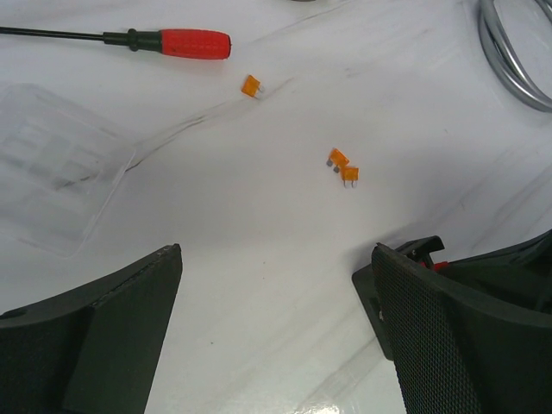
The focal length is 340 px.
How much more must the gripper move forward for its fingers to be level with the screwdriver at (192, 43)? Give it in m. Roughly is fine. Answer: 0.20 meters.
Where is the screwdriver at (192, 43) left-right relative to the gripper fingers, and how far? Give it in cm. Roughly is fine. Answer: 6 centimeters to the left.
